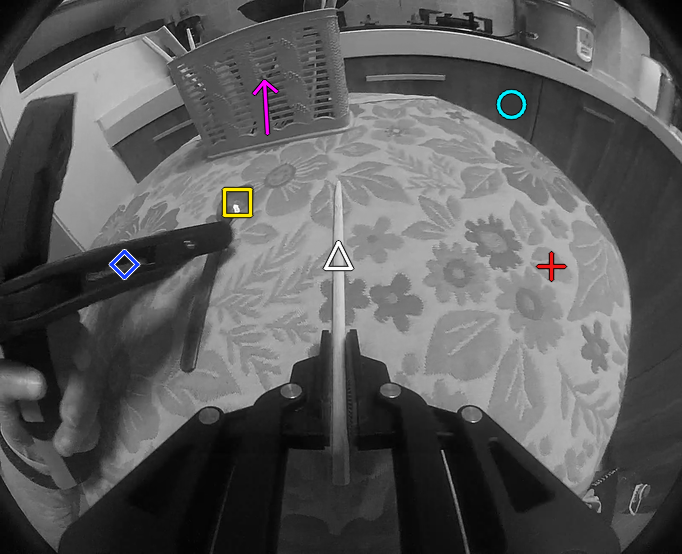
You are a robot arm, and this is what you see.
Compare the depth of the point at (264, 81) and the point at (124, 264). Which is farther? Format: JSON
{"answer": "point at (264, 81)"}
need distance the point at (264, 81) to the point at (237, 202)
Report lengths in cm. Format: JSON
{"answer_cm": 13}
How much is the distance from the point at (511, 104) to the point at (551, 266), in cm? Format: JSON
{"answer_cm": 46}
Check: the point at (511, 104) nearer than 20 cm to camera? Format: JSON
{"answer": false}
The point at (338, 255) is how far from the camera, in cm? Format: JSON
{"answer_cm": 16}
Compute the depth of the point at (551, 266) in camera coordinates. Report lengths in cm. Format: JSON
{"answer_cm": 13}
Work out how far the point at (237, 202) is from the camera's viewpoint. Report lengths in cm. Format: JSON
{"answer_cm": 21}
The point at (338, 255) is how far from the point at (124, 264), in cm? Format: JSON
{"answer_cm": 12}
